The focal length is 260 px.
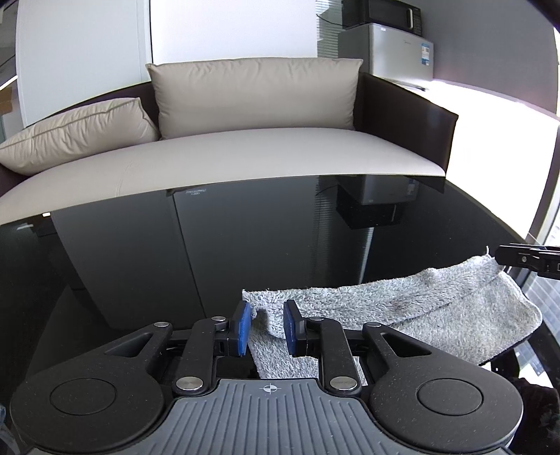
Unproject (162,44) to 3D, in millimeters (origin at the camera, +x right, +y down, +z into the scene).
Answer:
(-562, -1062, 1007)

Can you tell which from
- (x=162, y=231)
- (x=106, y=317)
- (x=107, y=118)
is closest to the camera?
(x=106, y=317)

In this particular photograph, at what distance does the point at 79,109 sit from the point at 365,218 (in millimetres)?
1214

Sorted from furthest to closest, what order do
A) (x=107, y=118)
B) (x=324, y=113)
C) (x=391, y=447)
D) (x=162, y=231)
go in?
(x=324, y=113)
(x=107, y=118)
(x=162, y=231)
(x=391, y=447)

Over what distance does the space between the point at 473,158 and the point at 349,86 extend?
2.557 feet

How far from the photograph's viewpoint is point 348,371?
0.216 ft

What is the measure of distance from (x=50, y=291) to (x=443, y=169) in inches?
40.86

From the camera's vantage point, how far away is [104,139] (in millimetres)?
872

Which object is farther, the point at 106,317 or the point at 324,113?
the point at 324,113

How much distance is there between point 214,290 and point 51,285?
234 mm

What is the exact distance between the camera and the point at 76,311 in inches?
8.71

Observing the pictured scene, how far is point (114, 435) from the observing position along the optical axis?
1.43 inches

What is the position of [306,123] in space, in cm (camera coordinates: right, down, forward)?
(16.8, -52.8, 105.5)

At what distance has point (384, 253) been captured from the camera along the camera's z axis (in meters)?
0.283

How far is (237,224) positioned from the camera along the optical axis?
1.130 ft

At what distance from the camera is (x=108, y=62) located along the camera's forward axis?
95.8cm

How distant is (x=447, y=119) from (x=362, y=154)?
0.340 m

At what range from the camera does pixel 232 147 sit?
0.771 m

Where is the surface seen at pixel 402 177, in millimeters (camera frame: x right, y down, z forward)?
(273, -136, 472)

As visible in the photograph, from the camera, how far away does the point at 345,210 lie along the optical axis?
1.202 feet

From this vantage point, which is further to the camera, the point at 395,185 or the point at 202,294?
the point at 395,185

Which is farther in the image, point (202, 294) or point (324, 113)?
point (324, 113)

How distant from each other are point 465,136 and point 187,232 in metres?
1.495
